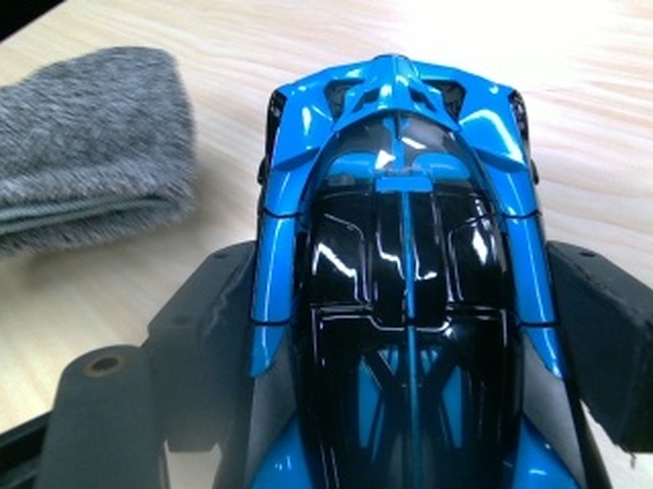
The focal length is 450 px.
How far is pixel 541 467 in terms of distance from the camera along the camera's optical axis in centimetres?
6.5

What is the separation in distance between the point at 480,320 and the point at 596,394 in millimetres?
24

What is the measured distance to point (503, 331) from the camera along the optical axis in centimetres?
7.5

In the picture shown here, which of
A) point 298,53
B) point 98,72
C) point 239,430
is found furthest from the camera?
point 298,53

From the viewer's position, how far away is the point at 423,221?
79mm

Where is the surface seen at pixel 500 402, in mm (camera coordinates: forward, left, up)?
(72, -29, -27)

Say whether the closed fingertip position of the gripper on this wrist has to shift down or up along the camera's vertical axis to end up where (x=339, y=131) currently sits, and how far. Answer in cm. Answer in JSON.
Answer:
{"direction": "up", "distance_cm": 3.0}

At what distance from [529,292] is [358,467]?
43mm

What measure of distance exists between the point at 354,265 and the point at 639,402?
50mm

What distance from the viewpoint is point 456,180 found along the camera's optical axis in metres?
0.08

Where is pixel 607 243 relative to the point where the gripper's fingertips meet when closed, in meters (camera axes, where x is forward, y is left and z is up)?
(0.054, -0.093, 0.007)

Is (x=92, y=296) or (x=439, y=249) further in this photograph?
(x=92, y=296)

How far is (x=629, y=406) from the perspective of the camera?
6.6 centimetres

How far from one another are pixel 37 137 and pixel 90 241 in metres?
0.05

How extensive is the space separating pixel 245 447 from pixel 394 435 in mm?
24

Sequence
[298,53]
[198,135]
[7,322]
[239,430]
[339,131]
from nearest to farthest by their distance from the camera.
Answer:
[239,430], [339,131], [7,322], [198,135], [298,53]

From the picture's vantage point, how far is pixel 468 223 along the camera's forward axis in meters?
0.08

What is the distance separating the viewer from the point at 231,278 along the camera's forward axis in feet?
0.25

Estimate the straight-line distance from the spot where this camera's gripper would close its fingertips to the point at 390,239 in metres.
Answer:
0.03

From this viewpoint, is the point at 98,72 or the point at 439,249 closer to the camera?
the point at 439,249

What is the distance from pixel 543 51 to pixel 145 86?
206mm

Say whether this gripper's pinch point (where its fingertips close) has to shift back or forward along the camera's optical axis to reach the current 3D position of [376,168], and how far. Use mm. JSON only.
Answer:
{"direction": "back", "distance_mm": 25}

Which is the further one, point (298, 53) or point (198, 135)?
point (298, 53)

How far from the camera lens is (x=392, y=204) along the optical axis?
8.1 centimetres

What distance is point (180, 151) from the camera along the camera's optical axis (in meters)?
0.19

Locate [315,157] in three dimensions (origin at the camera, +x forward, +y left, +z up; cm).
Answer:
(9.0, 0.2, 1.7)

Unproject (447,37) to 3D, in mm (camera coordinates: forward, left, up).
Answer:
(266, -75, 127)
